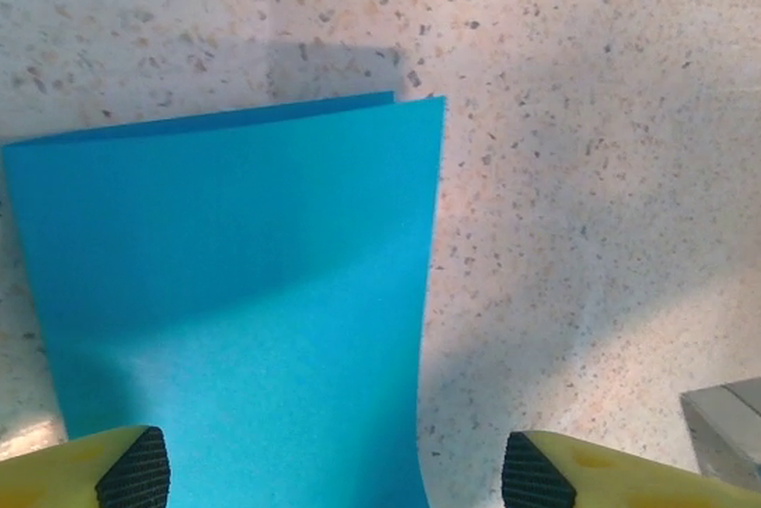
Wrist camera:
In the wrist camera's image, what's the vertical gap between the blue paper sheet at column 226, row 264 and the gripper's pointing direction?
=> Up 0.017 metres
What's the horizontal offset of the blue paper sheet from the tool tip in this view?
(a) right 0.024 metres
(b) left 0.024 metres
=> b
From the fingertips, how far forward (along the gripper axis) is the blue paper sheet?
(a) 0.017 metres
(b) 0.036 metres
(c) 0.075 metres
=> b
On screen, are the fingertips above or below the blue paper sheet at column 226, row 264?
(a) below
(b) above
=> a
